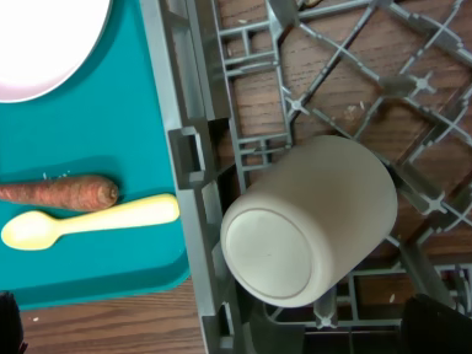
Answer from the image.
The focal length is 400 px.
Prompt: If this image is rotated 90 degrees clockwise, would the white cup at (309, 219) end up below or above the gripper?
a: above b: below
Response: b

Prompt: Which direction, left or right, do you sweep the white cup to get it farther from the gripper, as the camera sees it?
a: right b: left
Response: a

